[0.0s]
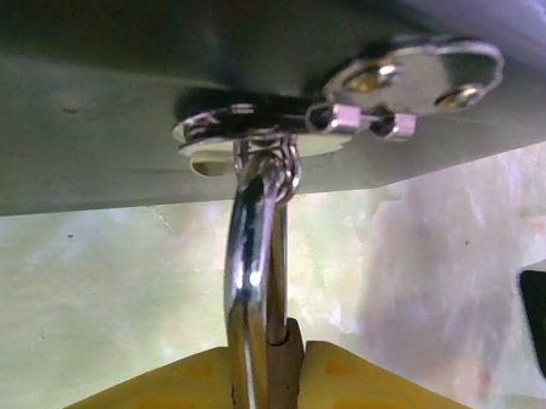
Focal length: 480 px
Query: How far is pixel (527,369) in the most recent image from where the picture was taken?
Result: roughly 306 millimeters
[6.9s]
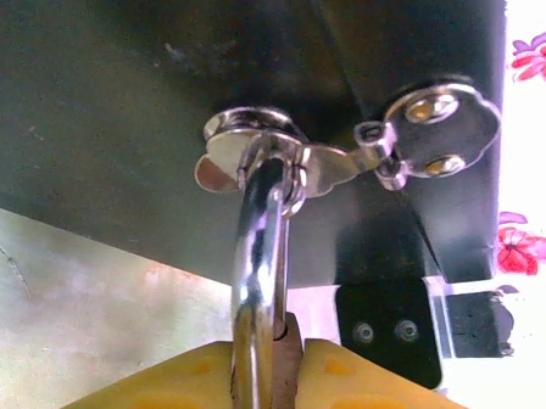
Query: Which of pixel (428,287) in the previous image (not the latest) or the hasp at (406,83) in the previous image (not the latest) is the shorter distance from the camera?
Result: the hasp at (406,83) in the previous image (not the latest)
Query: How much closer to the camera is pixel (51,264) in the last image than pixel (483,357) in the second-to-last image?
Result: 149 millimeters
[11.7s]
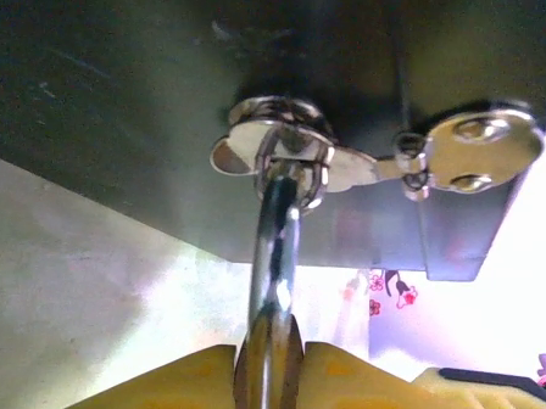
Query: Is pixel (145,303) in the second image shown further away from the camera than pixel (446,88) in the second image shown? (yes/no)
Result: yes
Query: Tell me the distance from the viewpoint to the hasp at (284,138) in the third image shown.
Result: roughly 63 millimeters
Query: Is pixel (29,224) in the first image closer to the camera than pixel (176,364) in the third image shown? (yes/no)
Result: no
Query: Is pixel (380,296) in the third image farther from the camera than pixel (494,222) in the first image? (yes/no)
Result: yes
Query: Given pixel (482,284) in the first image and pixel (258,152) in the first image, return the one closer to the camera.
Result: pixel (258,152) in the first image
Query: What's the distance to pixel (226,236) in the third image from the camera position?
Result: roughly 137 millimeters
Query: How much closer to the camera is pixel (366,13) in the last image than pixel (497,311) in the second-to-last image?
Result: 126 millimeters
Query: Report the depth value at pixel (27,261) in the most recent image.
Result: roughly 90 millimeters
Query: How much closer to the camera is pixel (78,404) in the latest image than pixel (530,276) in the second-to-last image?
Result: 548 millimeters
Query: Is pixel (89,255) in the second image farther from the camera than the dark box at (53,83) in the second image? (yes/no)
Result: yes
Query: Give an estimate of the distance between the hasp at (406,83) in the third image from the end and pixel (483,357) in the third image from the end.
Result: roughly 249 millimeters
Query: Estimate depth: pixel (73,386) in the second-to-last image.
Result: roughly 118 millimeters
